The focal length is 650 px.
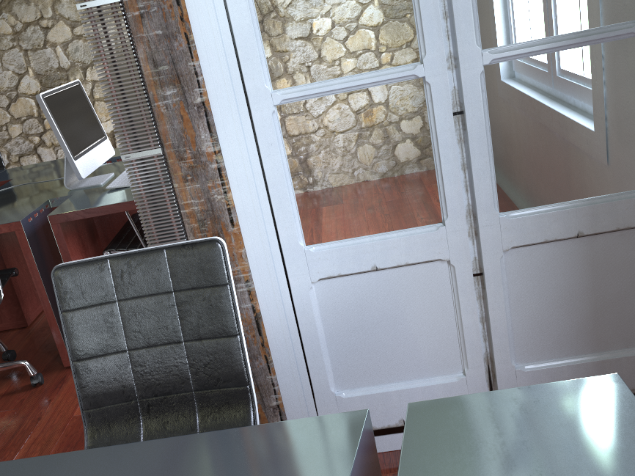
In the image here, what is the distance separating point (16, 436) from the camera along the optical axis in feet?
8.44

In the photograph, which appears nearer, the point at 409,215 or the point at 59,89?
the point at 409,215

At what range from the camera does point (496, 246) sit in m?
1.83

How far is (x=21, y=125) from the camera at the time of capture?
473cm

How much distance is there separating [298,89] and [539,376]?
1122mm

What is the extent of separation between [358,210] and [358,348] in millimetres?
443

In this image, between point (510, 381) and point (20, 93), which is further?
point (20, 93)

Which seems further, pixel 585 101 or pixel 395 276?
pixel 395 276

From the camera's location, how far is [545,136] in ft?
5.68

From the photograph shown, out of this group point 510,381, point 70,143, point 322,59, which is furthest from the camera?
point 70,143

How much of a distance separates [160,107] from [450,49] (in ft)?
2.54

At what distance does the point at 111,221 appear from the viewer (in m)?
3.63

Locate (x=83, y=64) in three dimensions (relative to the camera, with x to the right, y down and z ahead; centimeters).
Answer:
(-167, -124, 456)

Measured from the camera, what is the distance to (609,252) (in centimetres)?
186

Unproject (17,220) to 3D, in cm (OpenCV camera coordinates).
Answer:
(-129, -8, 277)

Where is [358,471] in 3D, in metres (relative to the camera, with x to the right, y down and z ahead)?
(0.07, 0.40, 1.14)

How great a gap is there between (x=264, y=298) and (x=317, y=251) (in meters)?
0.22

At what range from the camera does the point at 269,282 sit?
189 centimetres

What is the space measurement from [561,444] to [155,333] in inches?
36.4

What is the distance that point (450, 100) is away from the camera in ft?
5.54

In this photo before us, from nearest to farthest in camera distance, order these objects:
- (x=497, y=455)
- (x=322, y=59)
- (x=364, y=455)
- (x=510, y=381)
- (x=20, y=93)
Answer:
1. (x=497, y=455)
2. (x=364, y=455)
3. (x=322, y=59)
4. (x=510, y=381)
5. (x=20, y=93)

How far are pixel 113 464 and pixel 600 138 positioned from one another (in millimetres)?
1420

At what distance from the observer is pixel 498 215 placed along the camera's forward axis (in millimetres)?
1801
